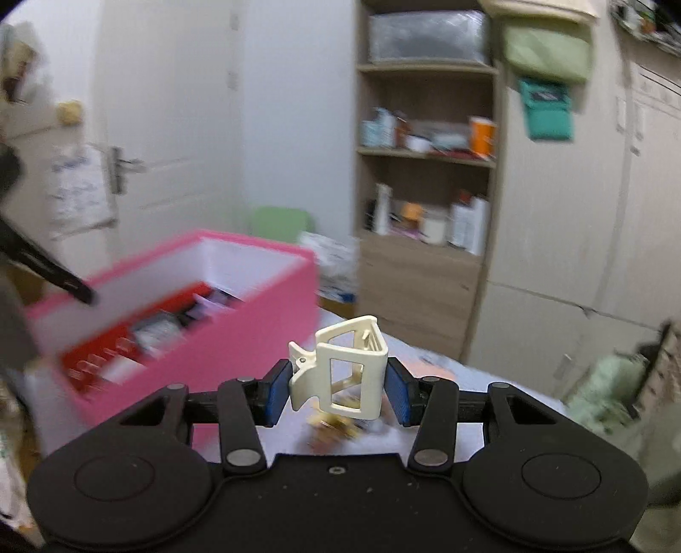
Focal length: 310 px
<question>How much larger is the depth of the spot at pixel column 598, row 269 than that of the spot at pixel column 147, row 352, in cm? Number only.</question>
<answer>36.8</answer>
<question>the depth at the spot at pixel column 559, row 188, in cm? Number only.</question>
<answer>66.6</answer>
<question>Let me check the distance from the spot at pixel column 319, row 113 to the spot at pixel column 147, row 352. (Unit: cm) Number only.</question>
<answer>131.5</answer>
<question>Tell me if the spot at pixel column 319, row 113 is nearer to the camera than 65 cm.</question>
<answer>no</answer>
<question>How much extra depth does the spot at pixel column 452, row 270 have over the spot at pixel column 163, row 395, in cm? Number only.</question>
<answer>87.8</answer>
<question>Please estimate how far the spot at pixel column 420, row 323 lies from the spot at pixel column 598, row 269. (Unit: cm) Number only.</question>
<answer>63.9</answer>
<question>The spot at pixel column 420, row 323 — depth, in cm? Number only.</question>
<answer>109.5</answer>
